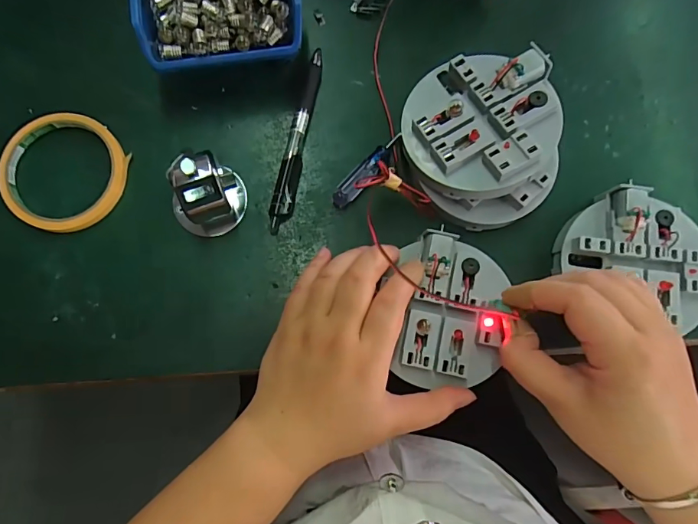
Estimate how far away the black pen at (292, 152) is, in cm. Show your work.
Opposite edges: (319, 47), (275, 234)
Real span parallel to the image plane ≈ 14.5 cm
Span in the image = √((319 − 275)² + (234 − 47)²) = 192 px
Focal length ≈ 440 px
Depth = focal length × real span / span in the image = 440 × 14.5 / 192 = 33.2 cm
